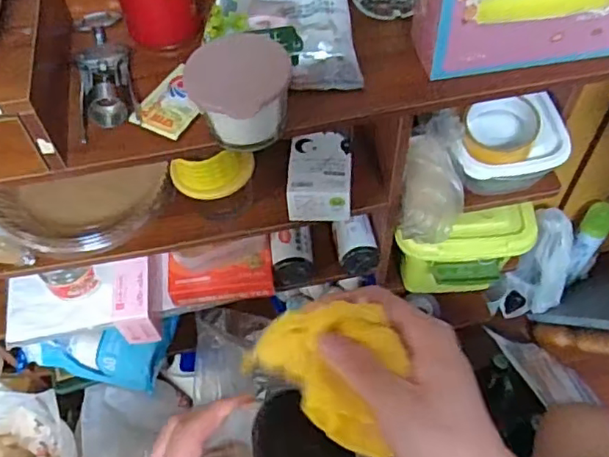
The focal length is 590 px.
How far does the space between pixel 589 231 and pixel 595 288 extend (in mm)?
222

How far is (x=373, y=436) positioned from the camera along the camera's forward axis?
0.35 meters

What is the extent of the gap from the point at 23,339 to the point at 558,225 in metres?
0.93

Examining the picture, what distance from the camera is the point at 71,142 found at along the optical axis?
564mm

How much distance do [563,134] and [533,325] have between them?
0.72m

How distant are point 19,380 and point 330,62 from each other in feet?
2.52

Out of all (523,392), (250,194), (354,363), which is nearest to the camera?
(354,363)

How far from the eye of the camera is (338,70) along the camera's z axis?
0.58 metres

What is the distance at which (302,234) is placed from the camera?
821mm

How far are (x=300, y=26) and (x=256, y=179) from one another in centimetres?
20.7

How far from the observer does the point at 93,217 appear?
710 millimetres

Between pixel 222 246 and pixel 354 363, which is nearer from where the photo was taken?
pixel 354 363

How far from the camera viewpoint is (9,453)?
0.93 m

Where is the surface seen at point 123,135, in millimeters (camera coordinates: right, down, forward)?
(-174, -90, 562)

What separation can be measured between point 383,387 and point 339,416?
0.101ft

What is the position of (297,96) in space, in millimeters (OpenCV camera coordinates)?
(-8, -134, 595)

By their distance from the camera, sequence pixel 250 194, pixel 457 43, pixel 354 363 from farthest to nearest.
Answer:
pixel 250 194, pixel 457 43, pixel 354 363

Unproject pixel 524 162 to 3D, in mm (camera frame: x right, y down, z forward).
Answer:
(258, -77, 691)

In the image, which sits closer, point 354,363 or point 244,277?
point 354,363

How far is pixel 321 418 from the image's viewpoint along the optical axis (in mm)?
338

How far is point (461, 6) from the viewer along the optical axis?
51.6cm

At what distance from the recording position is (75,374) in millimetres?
877

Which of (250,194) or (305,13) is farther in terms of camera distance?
(250,194)
